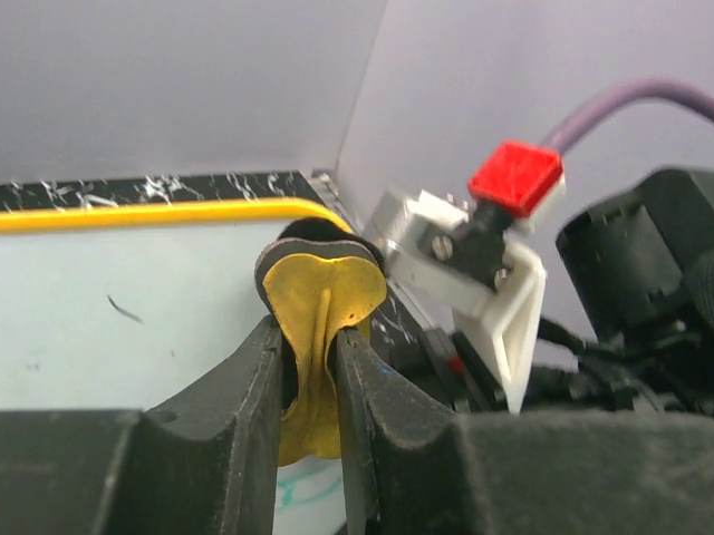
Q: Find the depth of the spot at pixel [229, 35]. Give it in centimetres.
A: Depth: 62.8 centimetres.
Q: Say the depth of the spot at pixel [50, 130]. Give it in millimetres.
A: Depth: 588 millimetres.
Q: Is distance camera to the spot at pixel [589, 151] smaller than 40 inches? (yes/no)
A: Yes
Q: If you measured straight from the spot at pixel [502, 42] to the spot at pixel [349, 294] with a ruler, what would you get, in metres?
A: About 0.519 metres apart.
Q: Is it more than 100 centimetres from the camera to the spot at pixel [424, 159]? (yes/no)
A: No
